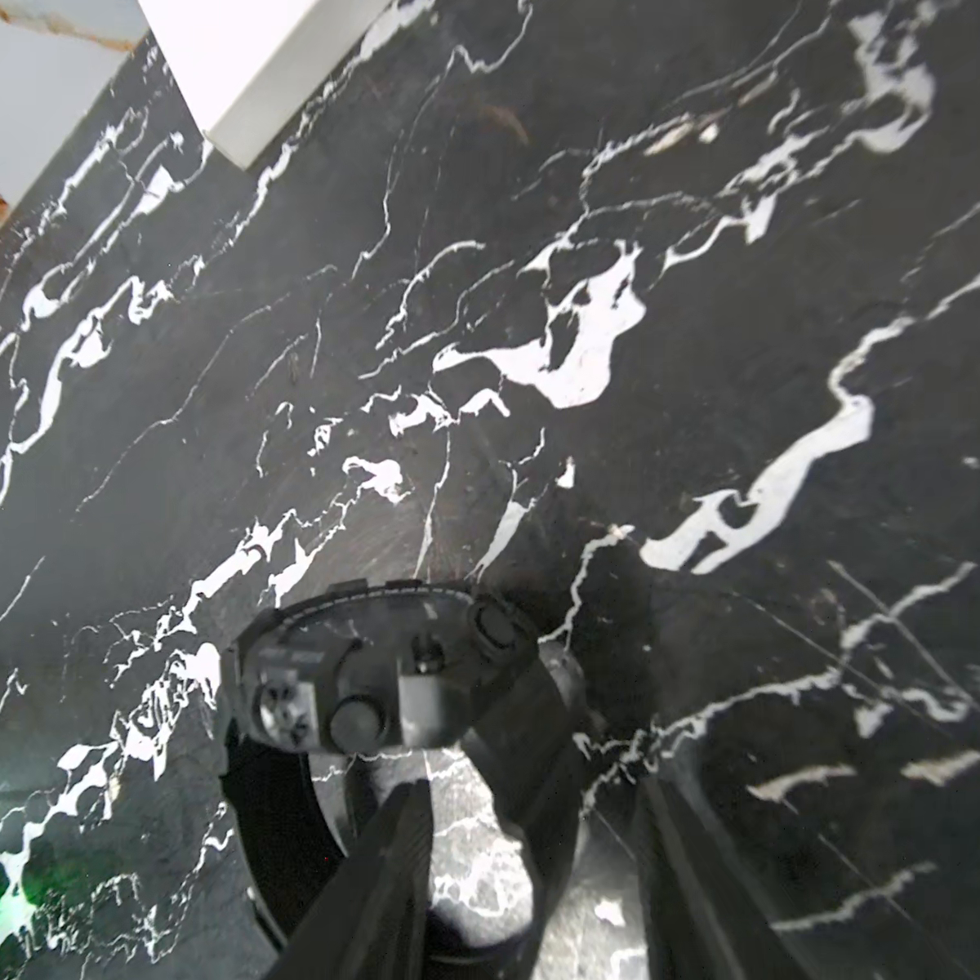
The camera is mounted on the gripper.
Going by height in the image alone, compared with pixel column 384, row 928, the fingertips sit higher.
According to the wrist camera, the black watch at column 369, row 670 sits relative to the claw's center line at 26 millimeters up.
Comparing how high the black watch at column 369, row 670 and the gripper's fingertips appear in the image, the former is higher.
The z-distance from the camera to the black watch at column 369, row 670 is 86 millimeters.
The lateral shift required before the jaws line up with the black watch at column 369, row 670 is 32 millimeters to the left.
